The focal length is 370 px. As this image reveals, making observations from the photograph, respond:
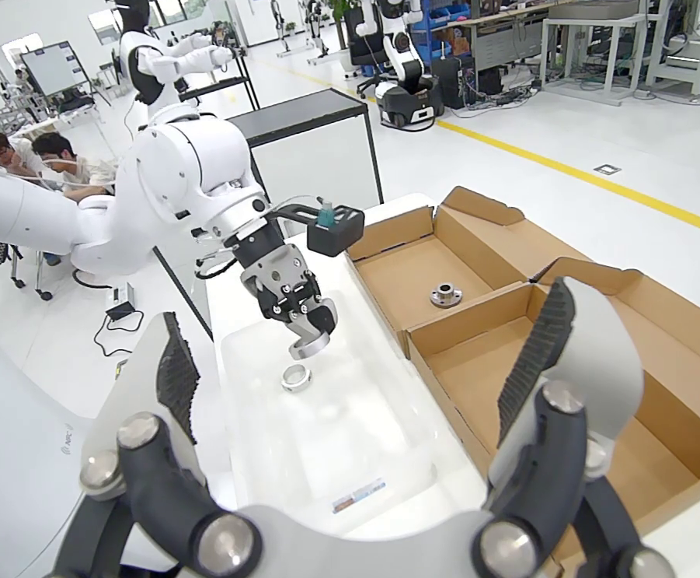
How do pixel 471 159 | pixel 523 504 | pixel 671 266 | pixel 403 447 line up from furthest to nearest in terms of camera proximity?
1. pixel 471 159
2. pixel 671 266
3. pixel 403 447
4. pixel 523 504

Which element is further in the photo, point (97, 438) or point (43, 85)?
point (43, 85)

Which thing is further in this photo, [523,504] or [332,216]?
[332,216]

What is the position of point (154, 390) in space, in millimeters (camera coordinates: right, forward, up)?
(-46, 89, -24)

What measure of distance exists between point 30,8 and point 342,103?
6593mm

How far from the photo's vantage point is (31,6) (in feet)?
16.114

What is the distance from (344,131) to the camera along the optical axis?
1.113 meters

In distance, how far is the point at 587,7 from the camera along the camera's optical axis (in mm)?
3200

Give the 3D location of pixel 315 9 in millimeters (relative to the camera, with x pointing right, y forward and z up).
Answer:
(-510, 5130, 3896)

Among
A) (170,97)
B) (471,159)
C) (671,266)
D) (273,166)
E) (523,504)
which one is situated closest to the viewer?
(523,504)

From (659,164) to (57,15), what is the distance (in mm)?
7288

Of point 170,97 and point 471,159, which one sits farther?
point 471,159

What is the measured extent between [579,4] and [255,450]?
474.9cm

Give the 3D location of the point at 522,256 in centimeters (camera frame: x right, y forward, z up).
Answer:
(36.2, 77.1, 7.1)

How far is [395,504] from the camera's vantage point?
422 mm

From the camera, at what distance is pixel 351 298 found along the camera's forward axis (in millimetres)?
719

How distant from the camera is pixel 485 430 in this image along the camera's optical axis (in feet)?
1.511

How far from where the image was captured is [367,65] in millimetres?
4249

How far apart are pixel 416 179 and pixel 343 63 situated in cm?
276.1

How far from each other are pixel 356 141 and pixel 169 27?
6.012m

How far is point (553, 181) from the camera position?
2376 millimetres

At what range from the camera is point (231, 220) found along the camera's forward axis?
1.328ft

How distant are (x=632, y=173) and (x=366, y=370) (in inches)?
102.25
